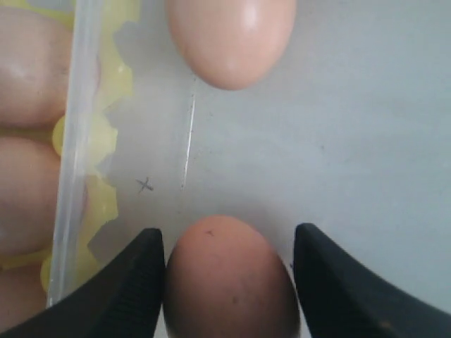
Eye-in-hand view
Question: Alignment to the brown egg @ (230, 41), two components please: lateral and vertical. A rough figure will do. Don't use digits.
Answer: Right by zero centimetres, up by seven centimetres

